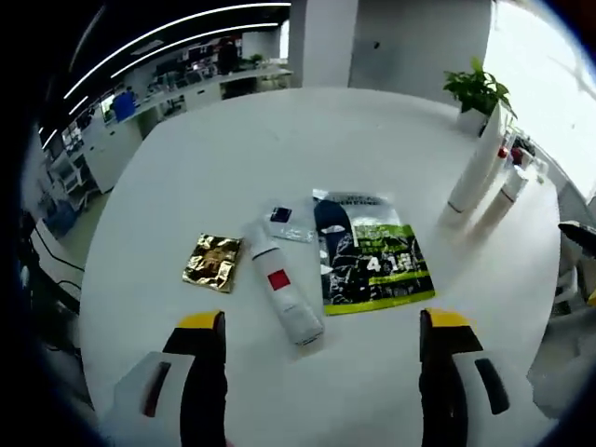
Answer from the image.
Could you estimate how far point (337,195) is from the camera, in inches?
10.3 in
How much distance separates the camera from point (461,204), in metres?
0.202 m
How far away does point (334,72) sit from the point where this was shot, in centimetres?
200.8 cm
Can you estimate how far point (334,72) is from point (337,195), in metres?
2.700 m
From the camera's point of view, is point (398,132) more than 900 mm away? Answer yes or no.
No
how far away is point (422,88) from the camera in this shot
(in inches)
69.9 in
